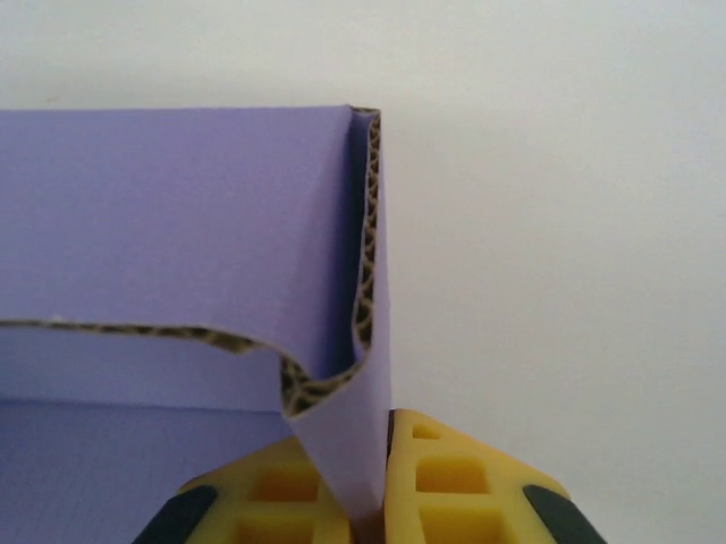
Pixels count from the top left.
Operator: Tell me if point (670, 74) is farther away than point (619, 280).
Robot: Yes
Operator: Tell me if point (540, 112) is farther away than point (0, 154).
Robot: Yes
Operator: Tell me if point (58, 234) is farther away than point (171, 461).
Robot: No
Operator: Measure the straight-line distance from point (619, 280) to point (24, 180).
Robot: 184 mm
